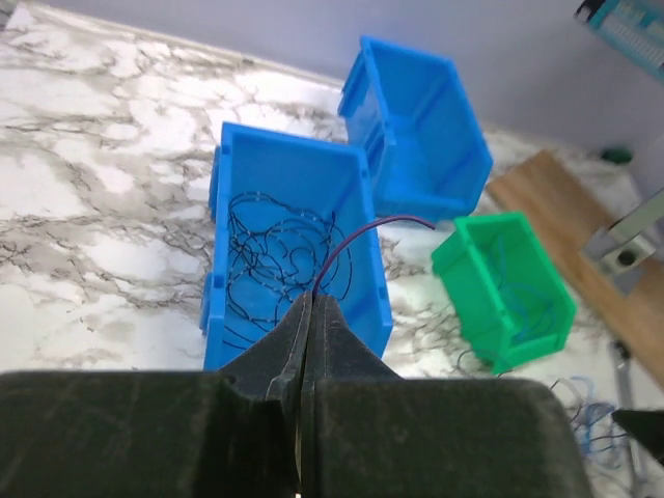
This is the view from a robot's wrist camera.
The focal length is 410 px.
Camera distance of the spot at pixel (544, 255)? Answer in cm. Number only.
51.2

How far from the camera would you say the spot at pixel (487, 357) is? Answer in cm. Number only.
47.6

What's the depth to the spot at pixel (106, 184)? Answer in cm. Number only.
44.0

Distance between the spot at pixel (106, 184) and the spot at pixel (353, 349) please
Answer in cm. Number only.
44.2

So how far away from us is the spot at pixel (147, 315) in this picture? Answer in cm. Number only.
38.8

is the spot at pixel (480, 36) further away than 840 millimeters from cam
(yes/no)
No.

